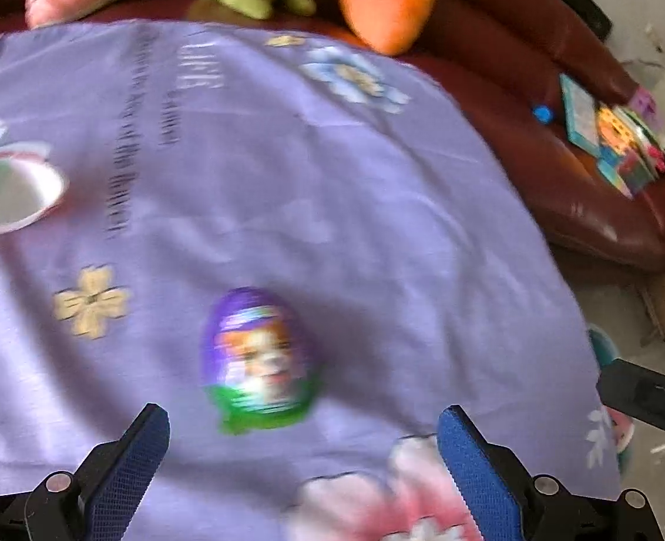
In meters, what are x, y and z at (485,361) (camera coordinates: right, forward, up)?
(0.105, 0.225, -0.059)

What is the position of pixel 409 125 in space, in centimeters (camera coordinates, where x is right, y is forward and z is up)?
(8.4, 36.0, 15.6)

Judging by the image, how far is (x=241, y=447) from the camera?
0.473 ft

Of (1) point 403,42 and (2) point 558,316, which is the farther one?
(1) point 403,42

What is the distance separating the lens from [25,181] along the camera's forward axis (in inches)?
6.03

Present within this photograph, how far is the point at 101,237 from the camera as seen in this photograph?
0.171 meters

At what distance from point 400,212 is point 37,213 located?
0.241 meters

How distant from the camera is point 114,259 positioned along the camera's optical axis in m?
0.168

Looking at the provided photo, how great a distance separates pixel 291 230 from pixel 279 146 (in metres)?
0.082

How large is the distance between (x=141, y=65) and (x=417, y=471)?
39.3 cm

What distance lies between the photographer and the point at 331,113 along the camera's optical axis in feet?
1.009

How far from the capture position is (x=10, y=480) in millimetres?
90

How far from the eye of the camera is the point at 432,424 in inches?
7.23

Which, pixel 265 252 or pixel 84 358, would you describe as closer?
pixel 84 358

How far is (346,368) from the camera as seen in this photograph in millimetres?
185

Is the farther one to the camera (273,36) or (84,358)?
(273,36)

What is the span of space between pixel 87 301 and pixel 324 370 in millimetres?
128

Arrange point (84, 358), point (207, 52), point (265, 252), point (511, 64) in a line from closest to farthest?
1. point (84, 358)
2. point (265, 252)
3. point (207, 52)
4. point (511, 64)

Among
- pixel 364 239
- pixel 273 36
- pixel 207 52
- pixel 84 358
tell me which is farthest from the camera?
pixel 273 36

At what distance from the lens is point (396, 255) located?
24.4cm

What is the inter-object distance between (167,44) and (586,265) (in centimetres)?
121.4

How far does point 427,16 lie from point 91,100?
821mm

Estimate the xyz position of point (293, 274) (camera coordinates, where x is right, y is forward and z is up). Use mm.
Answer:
(-22, 206, -2)
